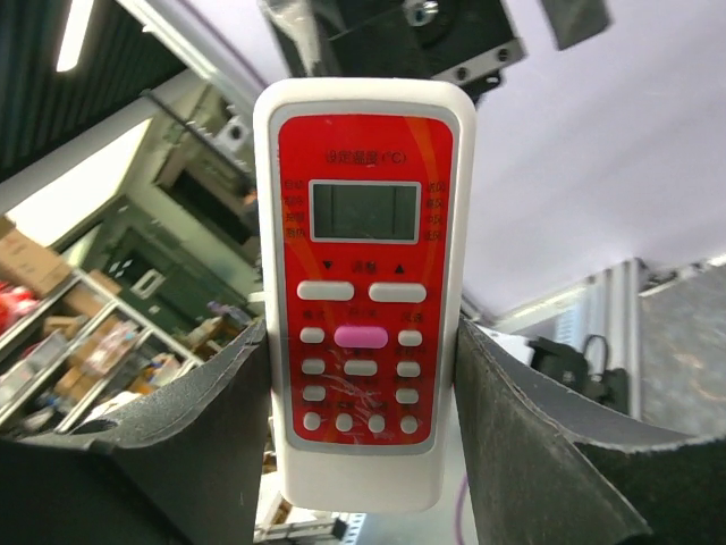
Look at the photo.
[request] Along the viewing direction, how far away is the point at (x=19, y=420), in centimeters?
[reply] 300.0
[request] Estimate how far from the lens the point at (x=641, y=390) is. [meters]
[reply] 0.571
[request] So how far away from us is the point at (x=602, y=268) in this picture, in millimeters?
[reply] 780
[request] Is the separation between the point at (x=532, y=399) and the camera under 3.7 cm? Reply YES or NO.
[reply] NO
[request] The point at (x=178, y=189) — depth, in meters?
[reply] 4.915
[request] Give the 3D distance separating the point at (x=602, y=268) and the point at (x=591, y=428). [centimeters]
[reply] 79.6
